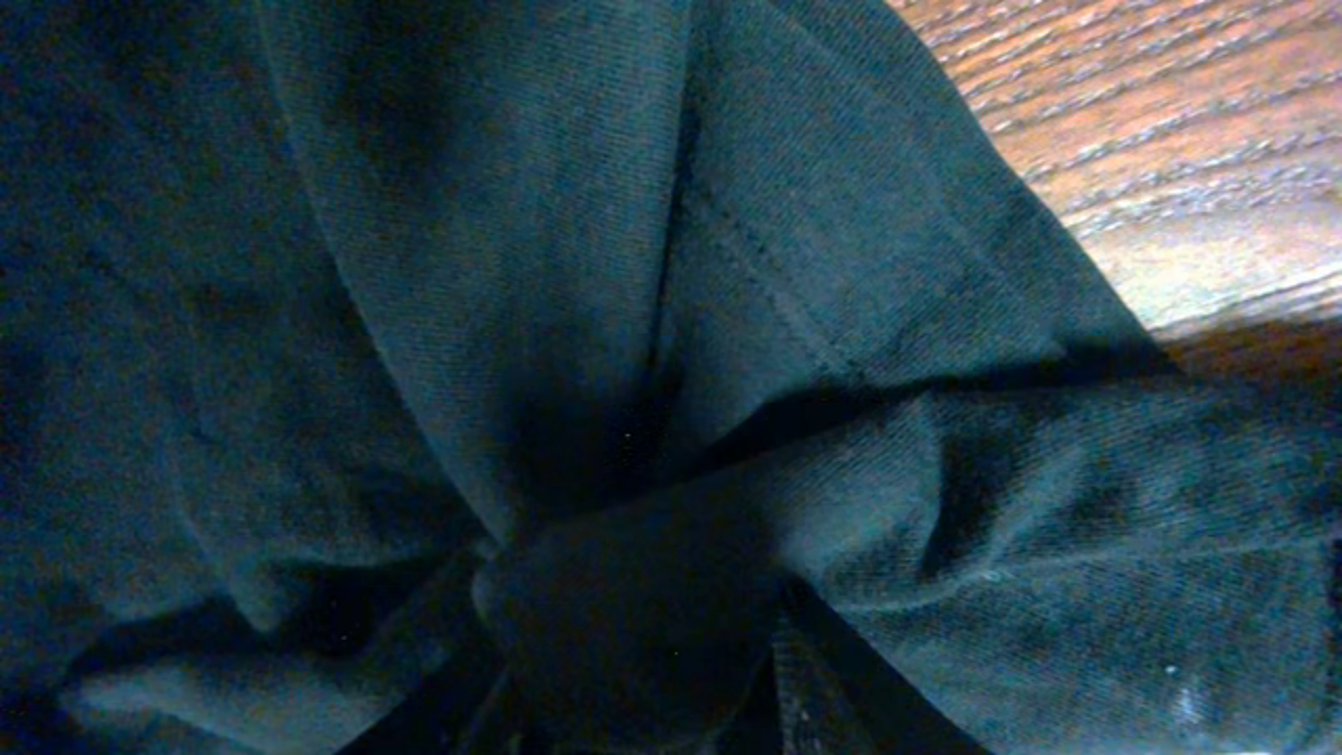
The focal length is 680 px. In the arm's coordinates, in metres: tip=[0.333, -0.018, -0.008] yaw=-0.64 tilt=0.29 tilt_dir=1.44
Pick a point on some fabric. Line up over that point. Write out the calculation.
Fabric: pixel (602, 416)
Spot straight below the gripper: (663, 624)
Offset right in the picture ≈ -0.009 m
Offset up in the picture ≈ 0.028 m
Picture right, in the arm's axes = (cos(yaw), sin(yaw)) = (cos(-0.64), sin(-0.64)) = (0.802, -0.597)
Picture up, in the arm's axes = (-sin(yaw), cos(yaw)) = (0.597, 0.802)
Move = offset right · picture right + offset up · picture up = -0.009 · (0.802, -0.597) + 0.028 · (0.597, 0.802) = (0.009, 0.028) m
Goal = tip + move = (0.333, -0.018) + (0.009, 0.028) = (0.342, 0.010) m
Distance to move = √(0.009² + 0.028²) = 0.029 m
Already lined up (within 0.02 m)? 0.029 ≥ 0.02, so no
